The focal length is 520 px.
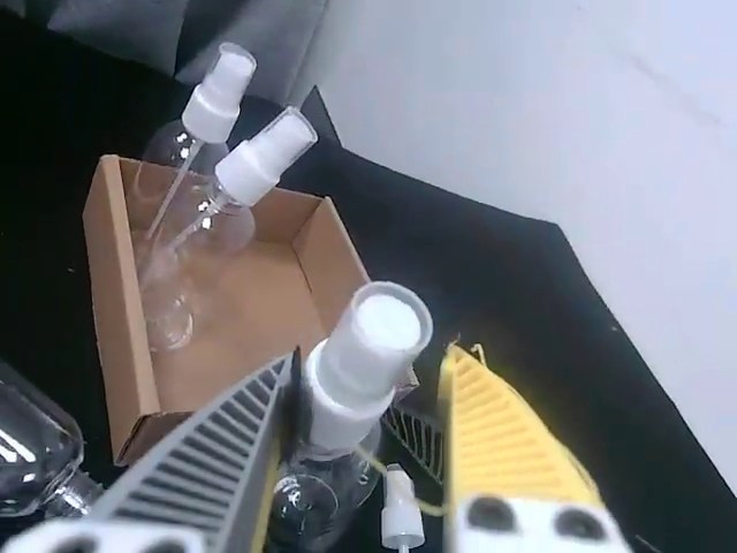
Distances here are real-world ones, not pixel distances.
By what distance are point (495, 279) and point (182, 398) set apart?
0.38m

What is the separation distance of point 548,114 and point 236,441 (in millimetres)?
857

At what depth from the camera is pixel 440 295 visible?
0.48 meters

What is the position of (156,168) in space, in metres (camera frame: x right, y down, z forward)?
(-0.103, -0.052, 0.270)

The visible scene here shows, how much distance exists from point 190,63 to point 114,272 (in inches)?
10.35

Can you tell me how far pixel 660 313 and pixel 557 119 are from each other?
0.34 metres

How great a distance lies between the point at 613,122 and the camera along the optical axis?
0.75m

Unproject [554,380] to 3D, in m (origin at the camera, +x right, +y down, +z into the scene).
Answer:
(0.187, 0.105, 0.498)

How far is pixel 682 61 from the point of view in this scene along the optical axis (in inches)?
26.76

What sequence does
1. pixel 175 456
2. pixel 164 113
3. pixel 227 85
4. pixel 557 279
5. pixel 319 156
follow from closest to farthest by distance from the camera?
1. pixel 175 456
2. pixel 227 85
3. pixel 164 113
4. pixel 319 156
5. pixel 557 279

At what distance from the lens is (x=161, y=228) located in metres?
0.28

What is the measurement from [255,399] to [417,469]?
257 millimetres

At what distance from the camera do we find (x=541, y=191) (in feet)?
2.75

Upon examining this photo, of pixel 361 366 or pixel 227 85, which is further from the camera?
pixel 227 85

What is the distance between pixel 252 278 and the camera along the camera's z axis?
357 mm

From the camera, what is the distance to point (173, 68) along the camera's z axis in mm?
448

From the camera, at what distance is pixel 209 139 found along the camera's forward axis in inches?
10.16

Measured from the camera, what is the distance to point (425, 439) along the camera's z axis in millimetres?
352

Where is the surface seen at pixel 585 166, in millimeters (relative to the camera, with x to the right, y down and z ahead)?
(340, -154, 781)

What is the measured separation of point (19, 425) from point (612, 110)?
79.8 centimetres

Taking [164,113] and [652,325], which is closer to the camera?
[164,113]

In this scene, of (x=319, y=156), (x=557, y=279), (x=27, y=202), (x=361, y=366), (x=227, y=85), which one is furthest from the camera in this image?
(x=557, y=279)

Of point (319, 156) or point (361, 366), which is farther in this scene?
point (319, 156)
